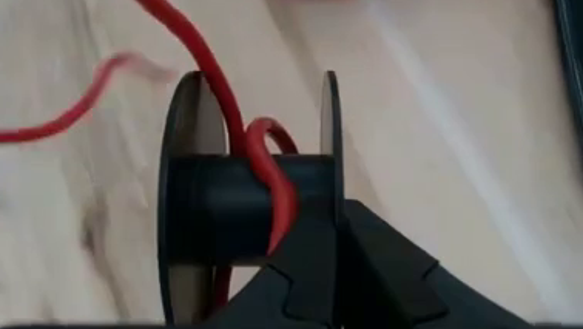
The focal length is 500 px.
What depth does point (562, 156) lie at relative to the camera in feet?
0.690

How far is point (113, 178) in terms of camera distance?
0.814 feet

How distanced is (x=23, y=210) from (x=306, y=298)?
23.4cm

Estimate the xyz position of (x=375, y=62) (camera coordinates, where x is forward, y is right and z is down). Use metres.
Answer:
(0.240, 0.041, -0.050)

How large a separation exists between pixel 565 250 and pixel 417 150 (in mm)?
71

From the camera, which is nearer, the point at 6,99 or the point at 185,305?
the point at 185,305

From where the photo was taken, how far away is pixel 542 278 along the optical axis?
0.198m

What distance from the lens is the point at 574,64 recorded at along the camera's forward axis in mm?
212

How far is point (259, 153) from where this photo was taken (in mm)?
123

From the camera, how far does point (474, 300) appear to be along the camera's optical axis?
6.4 cm

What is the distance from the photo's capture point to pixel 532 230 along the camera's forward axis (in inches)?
8.03

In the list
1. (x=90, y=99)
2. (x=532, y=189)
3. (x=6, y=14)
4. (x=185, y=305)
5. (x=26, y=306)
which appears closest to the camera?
(x=185, y=305)

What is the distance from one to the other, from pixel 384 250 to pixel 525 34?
0.635ft

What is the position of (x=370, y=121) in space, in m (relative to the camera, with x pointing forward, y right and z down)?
(0.231, 0.037, -0.020)

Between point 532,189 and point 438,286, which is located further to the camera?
point 532,189

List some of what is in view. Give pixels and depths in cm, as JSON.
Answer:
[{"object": "small black spool", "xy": [244, 220], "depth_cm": 12.1}]

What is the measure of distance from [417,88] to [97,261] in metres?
0.171

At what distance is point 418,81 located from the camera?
23.3cm
